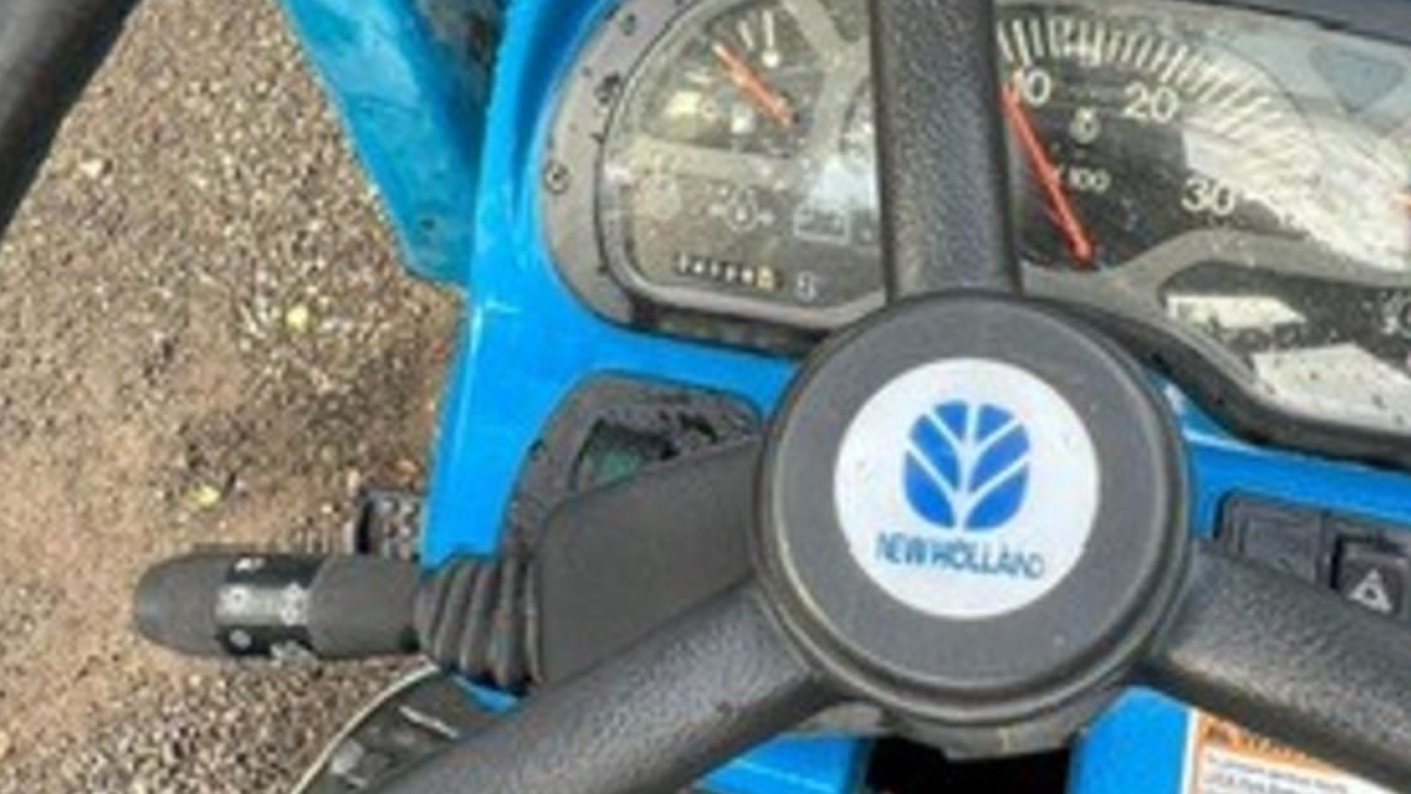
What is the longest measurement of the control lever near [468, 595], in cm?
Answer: Best guess, 14.7 cm.
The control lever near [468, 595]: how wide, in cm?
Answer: 3.2 cm wide.
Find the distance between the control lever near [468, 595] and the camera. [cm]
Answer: Looks like 63.2 cm.
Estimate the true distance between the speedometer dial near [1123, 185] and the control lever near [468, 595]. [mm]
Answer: I get 217 mm.
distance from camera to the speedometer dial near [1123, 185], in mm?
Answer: Roughly 715 mm from the viewpoint.
